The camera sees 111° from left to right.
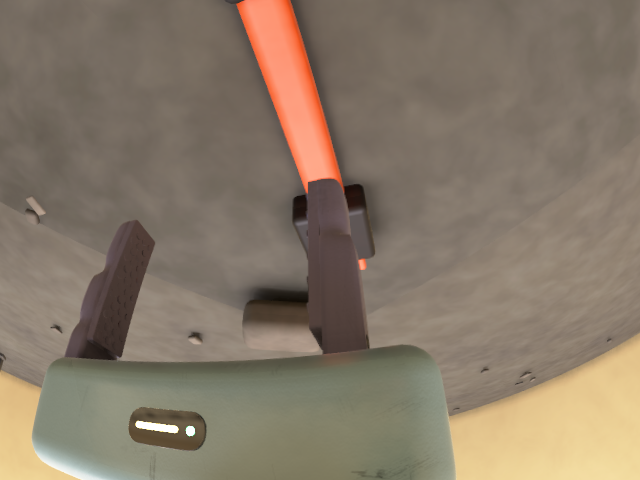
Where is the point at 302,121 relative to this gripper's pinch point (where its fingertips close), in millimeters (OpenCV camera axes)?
(-7, -53, 64)

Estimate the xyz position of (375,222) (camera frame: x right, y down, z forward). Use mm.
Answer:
(46, -15, 272)

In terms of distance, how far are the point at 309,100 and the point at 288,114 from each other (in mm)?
15

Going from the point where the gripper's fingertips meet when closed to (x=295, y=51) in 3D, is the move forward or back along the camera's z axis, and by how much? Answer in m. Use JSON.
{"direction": "forward", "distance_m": 0.033}

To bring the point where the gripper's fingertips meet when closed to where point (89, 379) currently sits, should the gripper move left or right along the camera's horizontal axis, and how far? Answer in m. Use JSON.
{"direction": "left", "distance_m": 0.053}

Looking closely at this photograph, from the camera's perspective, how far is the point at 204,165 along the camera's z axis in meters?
0.221

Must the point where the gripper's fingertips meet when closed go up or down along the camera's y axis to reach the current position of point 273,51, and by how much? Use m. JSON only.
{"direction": "up", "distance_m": 0.082}

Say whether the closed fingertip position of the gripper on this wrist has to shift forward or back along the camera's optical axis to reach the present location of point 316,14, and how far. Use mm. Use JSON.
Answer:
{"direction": "forward", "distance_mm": 29}

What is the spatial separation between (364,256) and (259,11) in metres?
0.192

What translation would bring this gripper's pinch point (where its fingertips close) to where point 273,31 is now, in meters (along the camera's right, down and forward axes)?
(-0.020, -0.089, 0.022)

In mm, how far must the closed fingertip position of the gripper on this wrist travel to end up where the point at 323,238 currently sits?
30

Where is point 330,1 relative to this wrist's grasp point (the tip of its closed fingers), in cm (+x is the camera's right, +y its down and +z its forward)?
(0.9, -11.0, 2.4)

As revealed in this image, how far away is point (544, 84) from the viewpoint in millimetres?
171

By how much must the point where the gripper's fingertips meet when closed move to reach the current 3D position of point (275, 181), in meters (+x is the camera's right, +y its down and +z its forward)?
(-0.029, -0.027, 0.118)

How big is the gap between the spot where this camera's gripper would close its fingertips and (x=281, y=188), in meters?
0.128

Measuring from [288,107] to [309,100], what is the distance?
0.012m

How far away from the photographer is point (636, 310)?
543 millimetres

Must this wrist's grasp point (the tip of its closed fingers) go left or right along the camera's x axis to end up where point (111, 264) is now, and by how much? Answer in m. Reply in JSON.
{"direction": "left", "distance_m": 0.076}

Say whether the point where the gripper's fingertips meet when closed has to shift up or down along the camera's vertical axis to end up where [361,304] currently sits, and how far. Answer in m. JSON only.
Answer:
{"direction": "down", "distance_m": 0.031}

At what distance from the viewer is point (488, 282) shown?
0.370m
